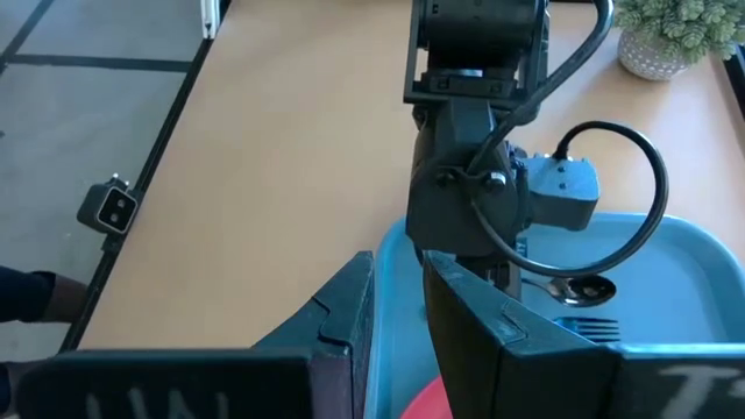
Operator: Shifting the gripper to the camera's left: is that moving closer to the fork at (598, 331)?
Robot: no
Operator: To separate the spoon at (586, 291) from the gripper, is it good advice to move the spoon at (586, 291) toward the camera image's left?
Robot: no
